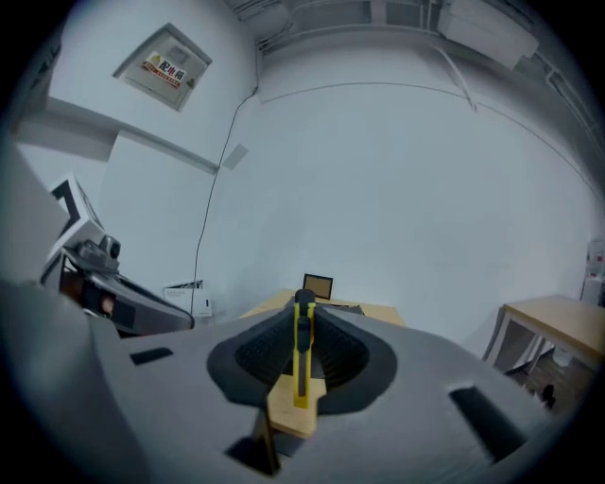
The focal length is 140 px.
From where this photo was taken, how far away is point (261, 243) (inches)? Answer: Around 33.4 inches.
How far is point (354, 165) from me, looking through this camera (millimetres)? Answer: 680 millimetres from the camera.
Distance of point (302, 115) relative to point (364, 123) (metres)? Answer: About 0.408 metres, straight-line.
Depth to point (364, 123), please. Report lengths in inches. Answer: 25.8 inches.
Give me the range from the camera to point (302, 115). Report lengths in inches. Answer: Somewhere near 30.8 inches.
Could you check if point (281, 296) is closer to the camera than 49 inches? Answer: Yep.
